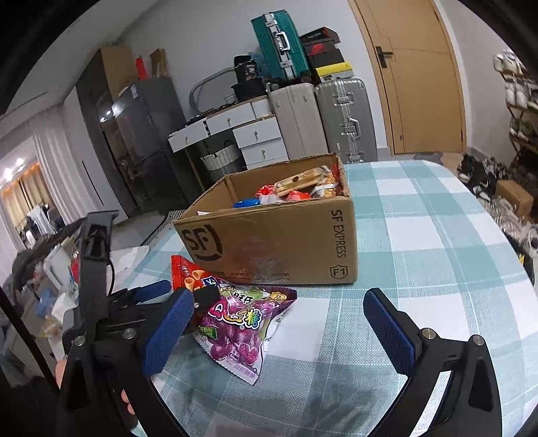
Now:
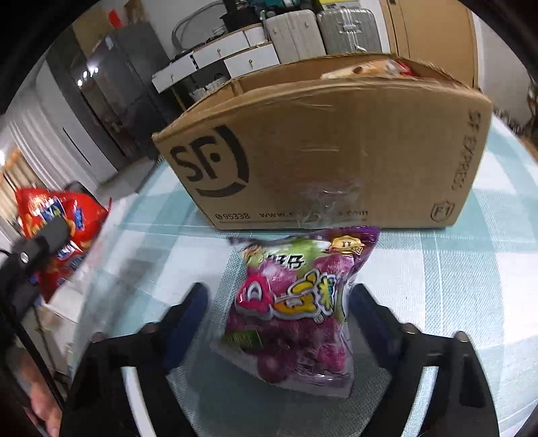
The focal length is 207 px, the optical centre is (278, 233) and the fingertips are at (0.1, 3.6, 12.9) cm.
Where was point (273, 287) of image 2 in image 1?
[230, 309]
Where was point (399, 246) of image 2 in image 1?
[314, 295]
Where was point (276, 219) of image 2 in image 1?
[239, 276]
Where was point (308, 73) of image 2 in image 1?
[271, 177]
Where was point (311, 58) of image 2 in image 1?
[276, 163]
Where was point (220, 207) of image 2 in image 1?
[208, 266]
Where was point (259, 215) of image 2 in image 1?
[229, 273]
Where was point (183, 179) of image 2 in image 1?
[188, 247]
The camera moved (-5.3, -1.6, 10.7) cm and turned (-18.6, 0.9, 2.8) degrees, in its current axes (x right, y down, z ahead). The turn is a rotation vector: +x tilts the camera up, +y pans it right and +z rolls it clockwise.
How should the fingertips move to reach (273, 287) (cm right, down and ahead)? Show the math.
Match in image 1: (230, 309)
Lens distortion: too large to triangulate
Estimated depth ≈ 10.0 cm
Right of the camera = (x − centre x) × depth ÷ focal length = (273 − 278) × 10.0 ÷ 207 = -0.2 cm
Down from the camera = (y − centre y) × depth ÷ focal length = (287 − 233) × 10.0 ÷ 207 = 2.6 cm
From the fingertips = (right, down, depth) − fingertips = (-0.2, 2.6, 10.0) − (0.1, 3.6, 12.9) = (-0.3, -1.0, -2.9) cm
Between the fingers? maybe
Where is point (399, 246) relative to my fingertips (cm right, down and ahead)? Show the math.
Match in image 1: (314, 295)
Lens distortion: too large to triangulate
Estimated depth ≈ 13.8 cm
Right of the camera ≈ 9.2 cm
Down from the camera ≈ 1.0 cm
From the fingertips = (right, down, depth) − fingertips = (9.2, 1.0, 13.8) − (0.1, 3.6, 12.9) = (9.1, -2.6, 0.9) cm
Between the fingers? no
